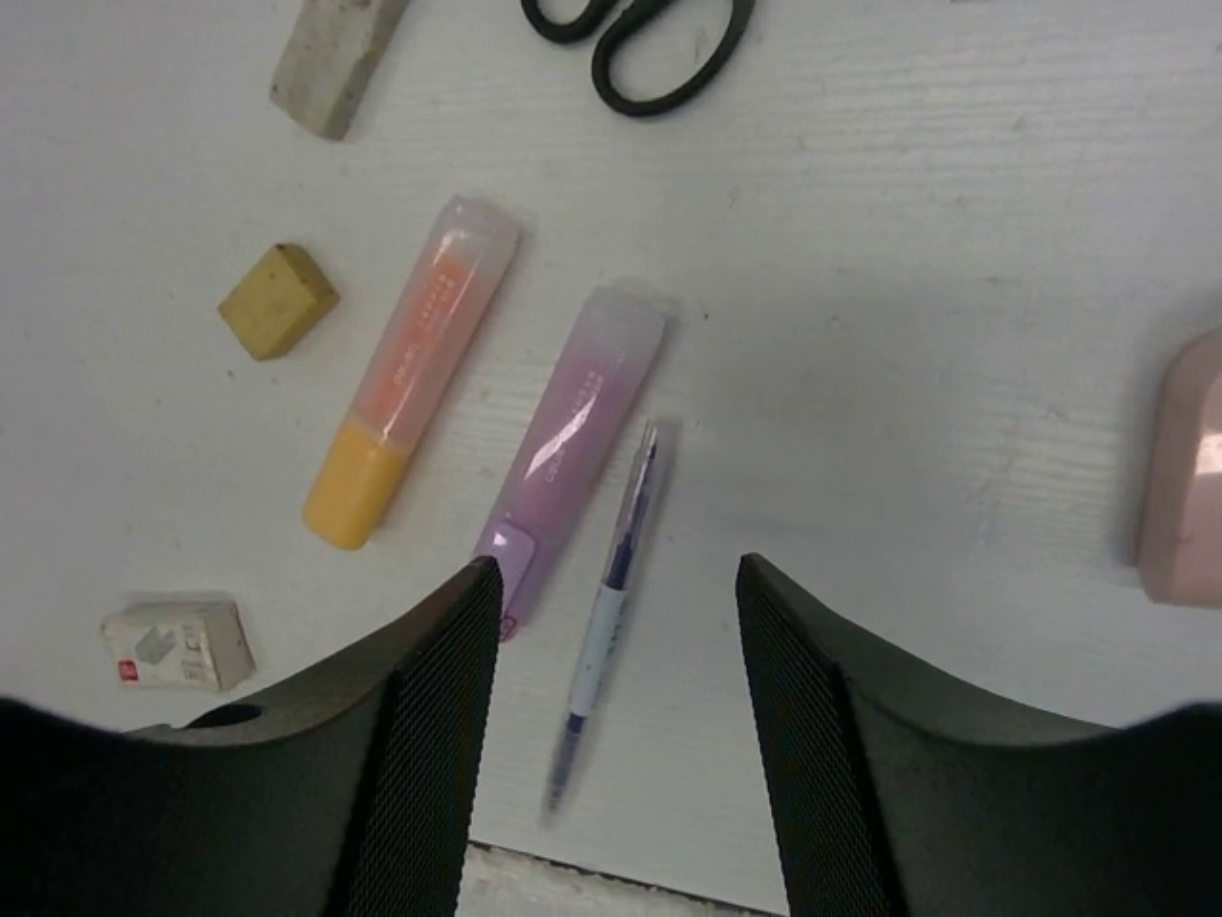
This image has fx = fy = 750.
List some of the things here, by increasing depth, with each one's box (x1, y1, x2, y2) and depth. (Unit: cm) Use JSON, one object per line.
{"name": "gray block", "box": [271, 0, 409, 139], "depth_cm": 20.5}
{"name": "pink plastic object", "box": [475, 288, 666, 640], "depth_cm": 20.9}
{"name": "pink plastic object", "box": [302, 197, 519, 550], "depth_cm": 21.1}
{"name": "blue and white pen", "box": [544, 420, 668, 814], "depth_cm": 22.3}
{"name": "yellow block", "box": [220, 245, 340, 361], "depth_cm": 22.7}
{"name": "yellow block", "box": [302, 416, 409, 550], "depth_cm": 23.2}
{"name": "white eraser", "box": [101, 598, 254, 692], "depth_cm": 28.1}

